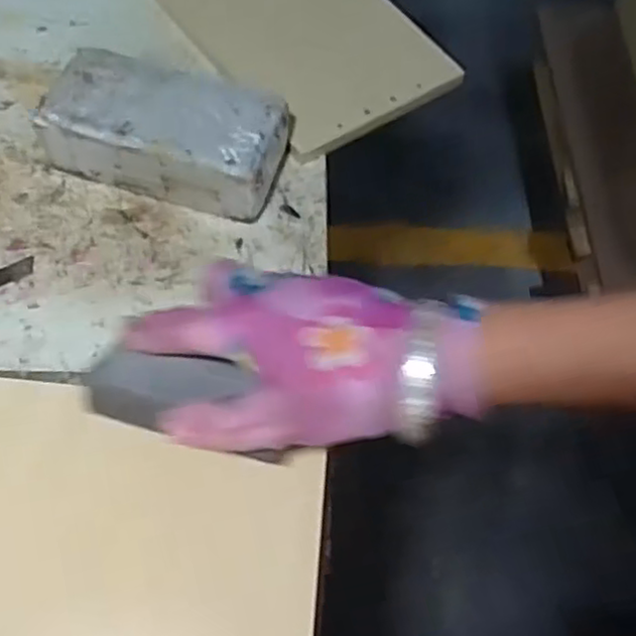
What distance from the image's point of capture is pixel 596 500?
1.155 meters

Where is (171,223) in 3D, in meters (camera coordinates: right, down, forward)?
(-0.134, -0.086, 0.642)

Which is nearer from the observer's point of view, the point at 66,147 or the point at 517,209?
the point at 66,147

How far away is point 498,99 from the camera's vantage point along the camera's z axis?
1835 millimetres

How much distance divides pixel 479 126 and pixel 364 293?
1.617 m

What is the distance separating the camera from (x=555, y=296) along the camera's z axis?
175.5 cm

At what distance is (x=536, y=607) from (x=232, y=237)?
3.151 feet

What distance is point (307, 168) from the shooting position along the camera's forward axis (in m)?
0.685

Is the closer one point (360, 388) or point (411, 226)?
point (360, 388)

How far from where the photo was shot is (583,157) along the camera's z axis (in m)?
1.841

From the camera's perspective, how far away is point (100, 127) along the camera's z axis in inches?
23.93

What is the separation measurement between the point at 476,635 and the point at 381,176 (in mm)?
1065

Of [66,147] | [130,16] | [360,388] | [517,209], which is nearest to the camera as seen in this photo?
[360,388]

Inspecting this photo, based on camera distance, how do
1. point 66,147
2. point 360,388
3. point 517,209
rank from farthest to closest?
point 517,209 → point 66,147 → point 360,388

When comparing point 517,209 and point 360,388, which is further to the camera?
point 517,209

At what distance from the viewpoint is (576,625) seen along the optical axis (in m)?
1.193

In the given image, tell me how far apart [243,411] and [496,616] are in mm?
1158

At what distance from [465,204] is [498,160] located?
5.19 inches

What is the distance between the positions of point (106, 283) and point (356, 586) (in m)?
0.742

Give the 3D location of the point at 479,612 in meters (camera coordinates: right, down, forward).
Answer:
(0.300, 0.548, 1.283)

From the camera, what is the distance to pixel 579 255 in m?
1.691

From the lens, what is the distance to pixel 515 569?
4.134 ft

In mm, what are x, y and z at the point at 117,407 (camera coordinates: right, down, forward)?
(-96, 43, 326)
